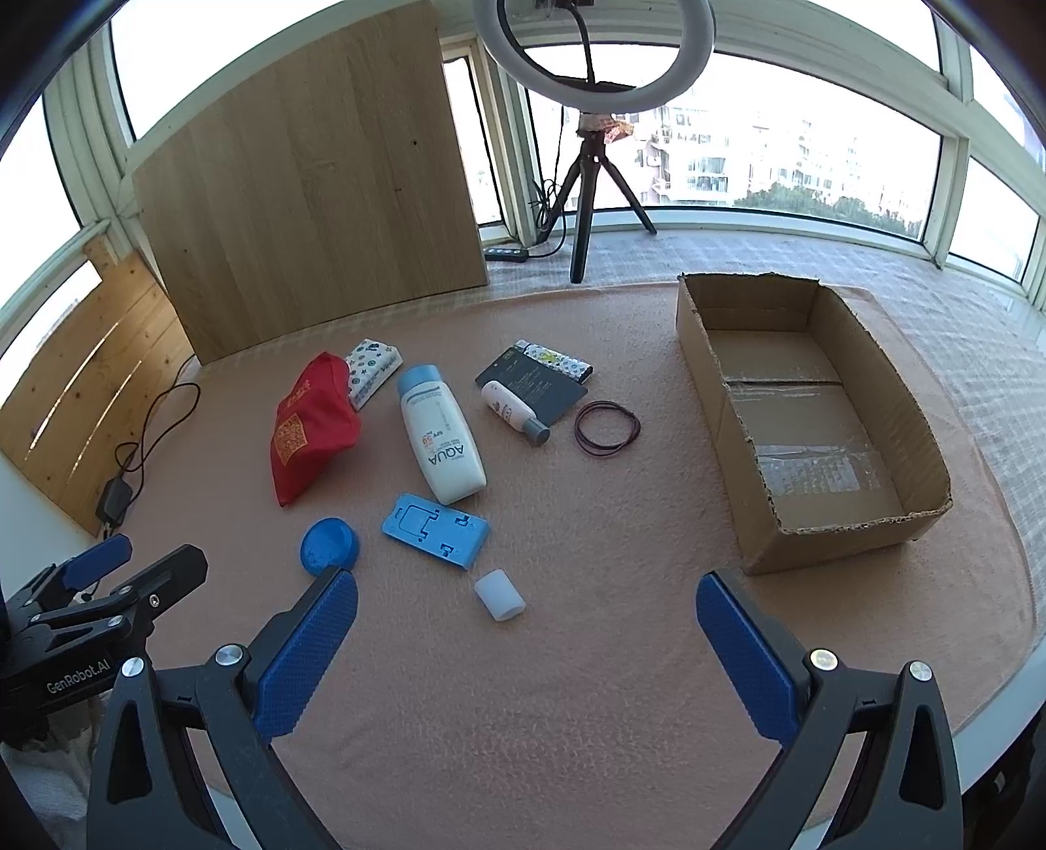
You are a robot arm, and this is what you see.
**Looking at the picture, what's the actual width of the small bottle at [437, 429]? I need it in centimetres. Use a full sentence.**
Edge to edge, the small bottle at [437, 429] spans 4.6 centimetres.

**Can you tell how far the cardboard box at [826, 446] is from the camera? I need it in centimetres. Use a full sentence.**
The range from the camera to the cardboard box at [826, 446] is 26.1 centimetres.

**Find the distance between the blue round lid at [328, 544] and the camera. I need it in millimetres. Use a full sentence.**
The estimated depth of the blue round lid at [328, 544] from the camera is 273 millimetres.

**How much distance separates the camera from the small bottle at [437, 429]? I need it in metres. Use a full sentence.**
Relative to the camera, the small bottle at [437, 429] sits at a depth of 0.305 metres.

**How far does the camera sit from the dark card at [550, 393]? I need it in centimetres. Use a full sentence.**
The dark card at [550, 393] is at a depth of 33.6 centimetres.

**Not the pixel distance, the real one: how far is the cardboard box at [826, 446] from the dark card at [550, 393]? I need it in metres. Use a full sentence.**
The distance from the cardboard box at [826, 446] to the dark card at [550, 393] is 0.239 metres.

